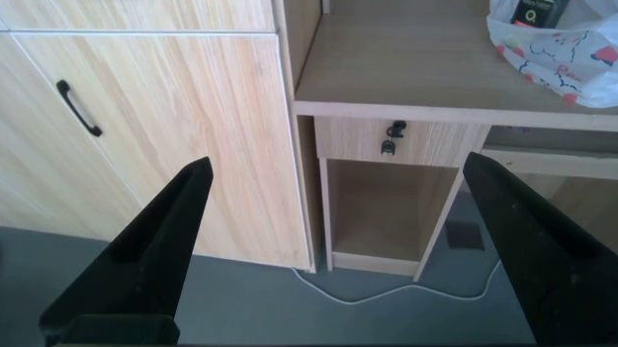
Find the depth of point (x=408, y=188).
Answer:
102.6 cm
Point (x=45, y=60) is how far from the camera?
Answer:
52.1 cm
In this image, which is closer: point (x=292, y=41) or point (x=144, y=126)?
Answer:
point (x=292, y=41)
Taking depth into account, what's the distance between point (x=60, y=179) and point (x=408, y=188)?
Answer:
94.8 cm
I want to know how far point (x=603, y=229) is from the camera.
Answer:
85.7 cm
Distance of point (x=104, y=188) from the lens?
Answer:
77.7 cm
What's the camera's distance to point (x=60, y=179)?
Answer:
77.9 cm
